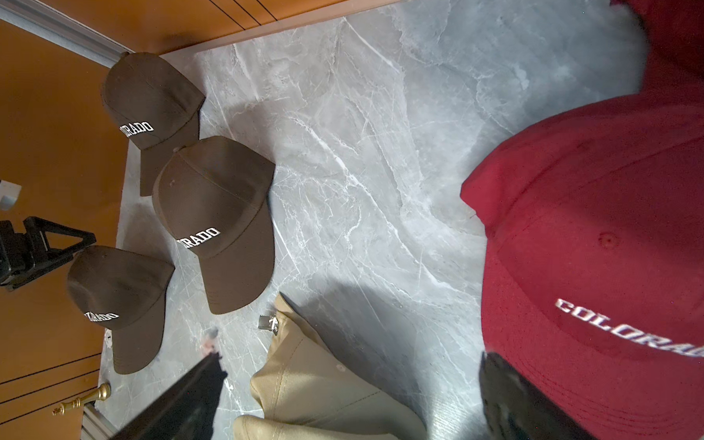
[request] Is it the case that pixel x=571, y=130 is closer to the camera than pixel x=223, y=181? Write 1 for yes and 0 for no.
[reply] 1
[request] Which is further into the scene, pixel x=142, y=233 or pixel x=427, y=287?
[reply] Pixel x=142, y=233
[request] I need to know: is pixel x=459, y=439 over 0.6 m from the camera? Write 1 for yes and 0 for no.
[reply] 0
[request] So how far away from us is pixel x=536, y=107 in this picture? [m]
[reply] 0.246 m
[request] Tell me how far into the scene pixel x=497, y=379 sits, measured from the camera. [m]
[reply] 0.084 m
